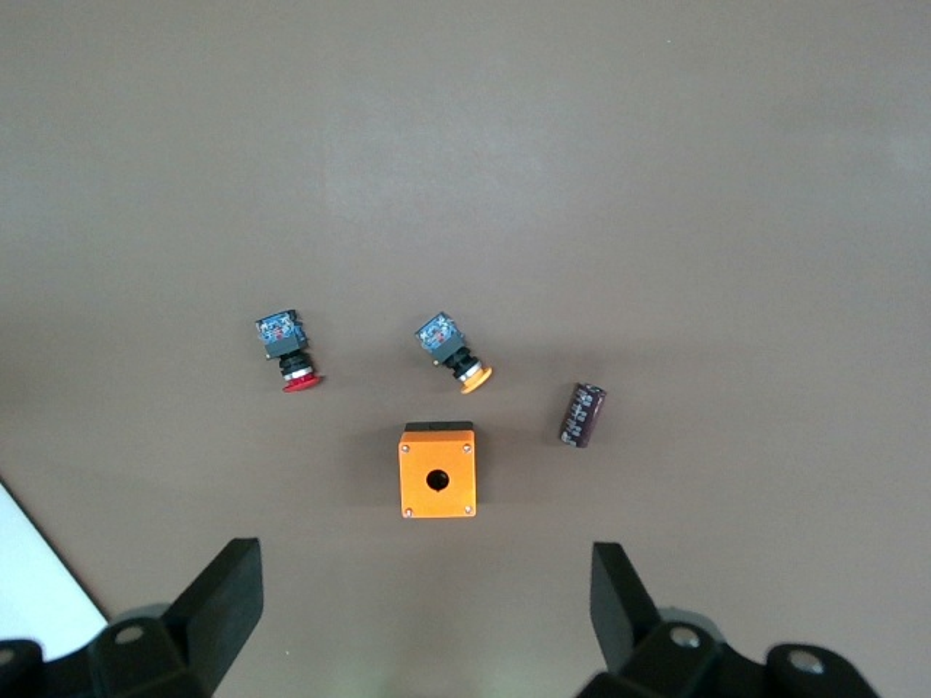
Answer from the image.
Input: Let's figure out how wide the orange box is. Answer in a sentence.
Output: A grasp on the orange box requires a jaw opening of about 7.1 centimetres.
